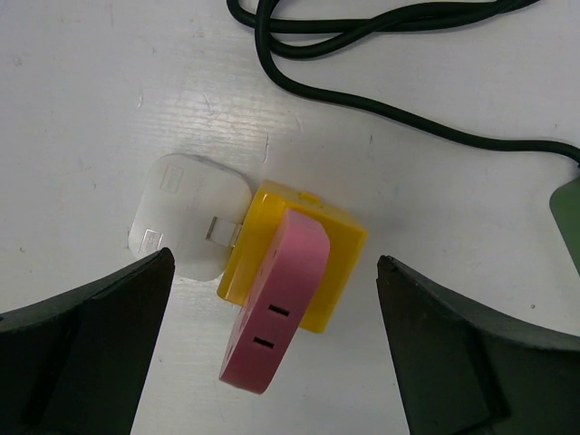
Question: For which would a laser rangefinder at the camera measure a shorter light flight time: the yellow cube adapter seen at [275, 198] or the small pink block seen at [286, 281]?
Answer: The small pink block

Question: Would the small pink block seen at [286, 281] lead if the yellow cube adapter seen at [275, 198] and the small pink block seen at [286, 281] got reeled in toward the camera together?
Answer: Yes

